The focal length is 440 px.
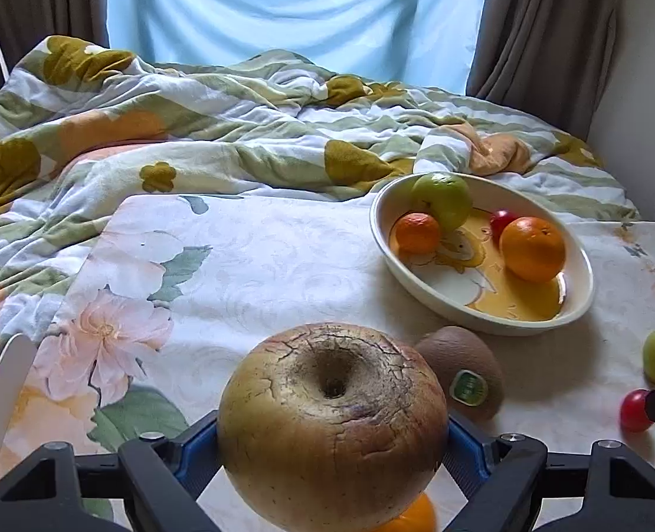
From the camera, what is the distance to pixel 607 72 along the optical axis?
113.7 centimetres

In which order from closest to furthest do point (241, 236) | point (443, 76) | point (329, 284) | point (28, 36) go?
point (329, 284) < point (241, 236) < point (28, 36) < point (443, 76)

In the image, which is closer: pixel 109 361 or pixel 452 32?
pixel 109 361

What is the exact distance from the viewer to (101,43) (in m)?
1.201

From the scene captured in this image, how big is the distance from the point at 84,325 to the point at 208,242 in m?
0.123

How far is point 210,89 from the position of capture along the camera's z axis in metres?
0.888

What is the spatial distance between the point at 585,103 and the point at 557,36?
9.82 inches

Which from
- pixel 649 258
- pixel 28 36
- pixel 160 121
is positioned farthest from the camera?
pixel 28 36

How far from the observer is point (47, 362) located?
243 mm

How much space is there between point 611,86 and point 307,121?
99.8 centimetres

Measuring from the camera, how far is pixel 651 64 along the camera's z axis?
0.923m

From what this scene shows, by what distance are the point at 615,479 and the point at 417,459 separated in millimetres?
50

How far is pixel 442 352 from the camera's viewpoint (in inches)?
9.44

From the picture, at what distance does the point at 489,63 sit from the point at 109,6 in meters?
1.313

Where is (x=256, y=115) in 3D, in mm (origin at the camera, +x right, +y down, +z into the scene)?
(-151, -325, 901)

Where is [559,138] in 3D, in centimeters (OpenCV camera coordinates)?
(64.8, -37.8, 108.6)

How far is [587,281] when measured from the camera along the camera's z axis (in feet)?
1.042

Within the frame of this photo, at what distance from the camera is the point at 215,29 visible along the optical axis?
4.434 ft

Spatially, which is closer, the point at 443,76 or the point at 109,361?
the point at 109,361

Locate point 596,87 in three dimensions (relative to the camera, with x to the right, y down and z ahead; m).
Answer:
(0.892, -0.630, 1.193)

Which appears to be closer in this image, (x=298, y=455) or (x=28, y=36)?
(x=298, y=455)

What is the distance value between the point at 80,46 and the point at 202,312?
99.4cm

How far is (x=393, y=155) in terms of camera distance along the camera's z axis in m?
0.883
